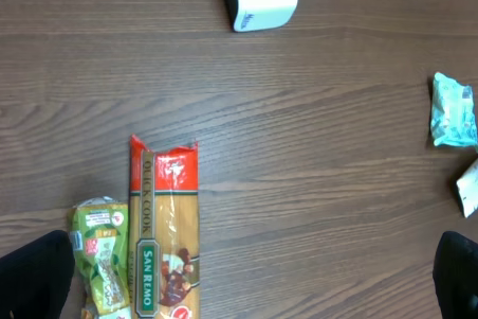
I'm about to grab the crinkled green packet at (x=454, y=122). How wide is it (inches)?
2.8in
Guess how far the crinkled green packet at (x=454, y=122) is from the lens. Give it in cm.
56.2cm
